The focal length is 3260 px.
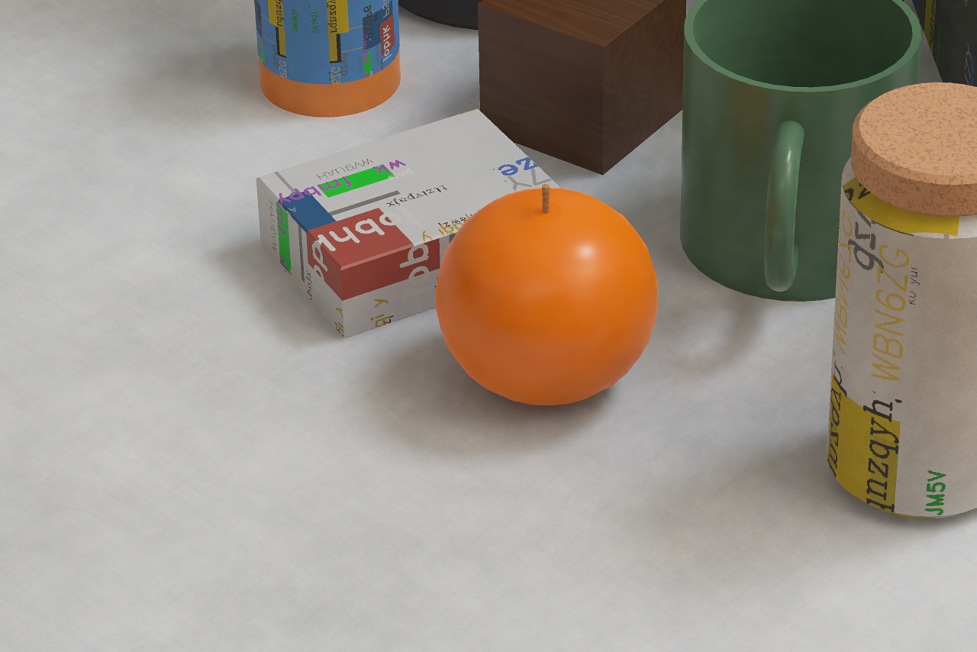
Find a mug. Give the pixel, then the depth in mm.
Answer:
(779, 134), 1105 mm

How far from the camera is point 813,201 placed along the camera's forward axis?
1.13m

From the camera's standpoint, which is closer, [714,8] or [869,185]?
[869,185]

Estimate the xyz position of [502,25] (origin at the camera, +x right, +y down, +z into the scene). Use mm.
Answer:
(5, -112, 1217)

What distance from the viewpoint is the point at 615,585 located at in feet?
3.39

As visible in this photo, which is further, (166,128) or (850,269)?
(166,128)

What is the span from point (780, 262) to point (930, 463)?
102 millimetres

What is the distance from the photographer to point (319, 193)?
116.3 centimetres

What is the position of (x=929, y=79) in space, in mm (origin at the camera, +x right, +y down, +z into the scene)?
(173, -96, 1276)

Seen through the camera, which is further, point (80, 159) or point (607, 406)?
point (80, 159)

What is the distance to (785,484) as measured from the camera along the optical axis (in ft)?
3.52

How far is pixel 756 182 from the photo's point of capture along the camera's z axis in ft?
3.71

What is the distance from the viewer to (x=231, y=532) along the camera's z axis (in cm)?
105.9

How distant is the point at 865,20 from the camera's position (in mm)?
1170

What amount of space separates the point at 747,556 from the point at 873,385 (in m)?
0.07

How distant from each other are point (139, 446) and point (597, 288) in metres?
0.16

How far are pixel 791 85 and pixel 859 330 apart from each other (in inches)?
7.77

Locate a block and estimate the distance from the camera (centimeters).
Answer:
(581, 74), 120.5 centimeters

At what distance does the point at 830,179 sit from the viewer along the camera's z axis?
1127mm
